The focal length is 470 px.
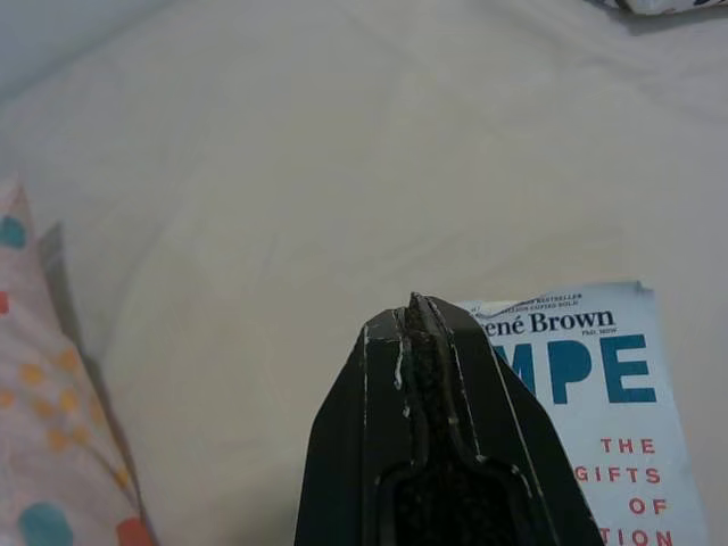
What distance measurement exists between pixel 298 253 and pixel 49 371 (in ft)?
0.481

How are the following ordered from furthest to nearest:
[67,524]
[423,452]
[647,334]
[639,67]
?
[639,67] → [647,334] → [67,524] → [423,452]

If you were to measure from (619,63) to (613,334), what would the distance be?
0.183m

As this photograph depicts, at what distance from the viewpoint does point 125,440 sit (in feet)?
0.724

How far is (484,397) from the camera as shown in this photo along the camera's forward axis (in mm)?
67

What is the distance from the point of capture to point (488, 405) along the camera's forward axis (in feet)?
0.217

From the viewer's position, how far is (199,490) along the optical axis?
0.207 meters

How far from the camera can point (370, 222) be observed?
0.852 feet

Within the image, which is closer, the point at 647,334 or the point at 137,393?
the point at 647,334

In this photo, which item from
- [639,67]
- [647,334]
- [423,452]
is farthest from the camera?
[639,67]

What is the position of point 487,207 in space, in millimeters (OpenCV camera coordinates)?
(66, -38, 251)

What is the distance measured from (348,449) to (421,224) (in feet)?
0.658

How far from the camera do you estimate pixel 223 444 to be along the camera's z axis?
0.708 ft

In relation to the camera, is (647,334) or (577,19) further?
(577,19)

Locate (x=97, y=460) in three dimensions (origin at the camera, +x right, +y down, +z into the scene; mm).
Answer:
(-135, 91, 217)

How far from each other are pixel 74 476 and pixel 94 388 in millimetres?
51

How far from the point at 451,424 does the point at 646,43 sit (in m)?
0.324

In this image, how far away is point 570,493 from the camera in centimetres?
5.8

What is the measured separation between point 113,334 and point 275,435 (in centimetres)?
11.4

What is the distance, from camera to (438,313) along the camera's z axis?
8.8 centimetres

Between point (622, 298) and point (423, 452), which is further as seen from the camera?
point (622, 298)

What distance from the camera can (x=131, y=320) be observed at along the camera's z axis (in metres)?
0.252

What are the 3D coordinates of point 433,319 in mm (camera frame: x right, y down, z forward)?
(12, 8, 85)
